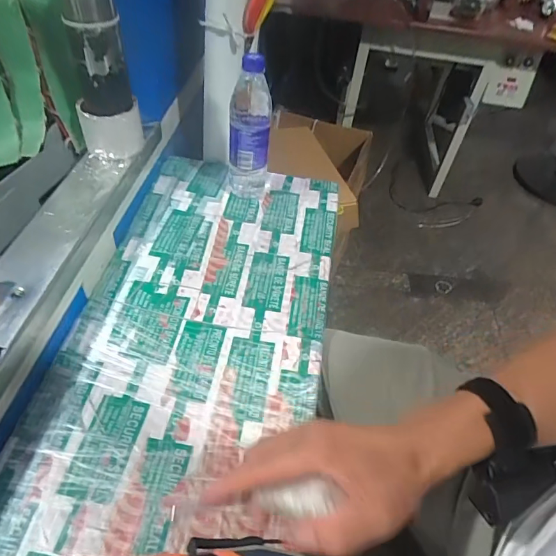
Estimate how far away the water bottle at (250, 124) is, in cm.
71.5
